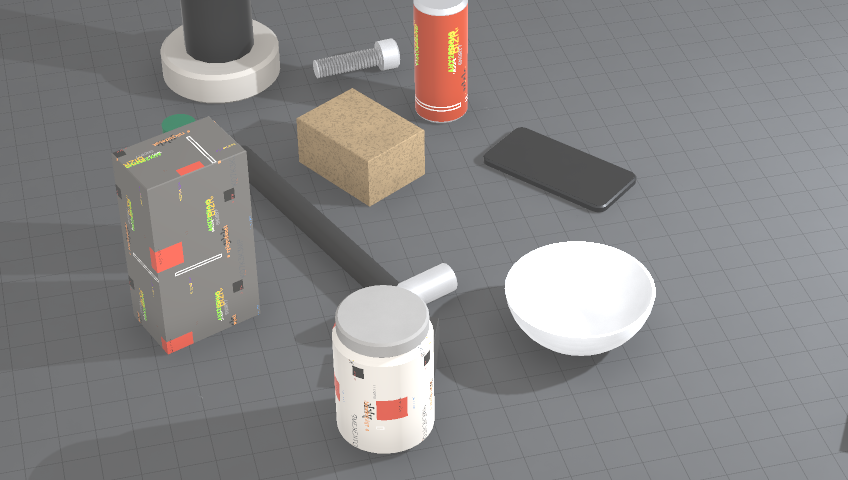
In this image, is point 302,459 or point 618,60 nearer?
point 302,459

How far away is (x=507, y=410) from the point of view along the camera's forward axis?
1.582m

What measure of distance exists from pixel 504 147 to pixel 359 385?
43.9 cm

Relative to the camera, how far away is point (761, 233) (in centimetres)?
176.3

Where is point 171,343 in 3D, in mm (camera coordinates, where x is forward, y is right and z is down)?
(1635, -218, 89)

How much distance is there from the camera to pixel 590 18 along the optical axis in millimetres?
2058

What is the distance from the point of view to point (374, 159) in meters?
1.772

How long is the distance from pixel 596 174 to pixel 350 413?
0.427 m

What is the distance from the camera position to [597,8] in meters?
2.074

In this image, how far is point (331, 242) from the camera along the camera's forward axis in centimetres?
172.3

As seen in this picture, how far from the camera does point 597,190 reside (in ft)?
5.917

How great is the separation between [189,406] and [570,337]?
32.4 cm

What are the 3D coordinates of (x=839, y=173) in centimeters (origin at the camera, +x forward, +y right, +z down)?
(183.4, 40.2, -6.4)

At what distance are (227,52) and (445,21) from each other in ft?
0.798

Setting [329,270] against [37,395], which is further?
[329,270]

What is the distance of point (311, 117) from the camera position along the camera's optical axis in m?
1.824

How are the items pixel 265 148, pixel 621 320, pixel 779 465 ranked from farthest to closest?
pixel 265 148 → pixel 621 320 → pixel 779 465
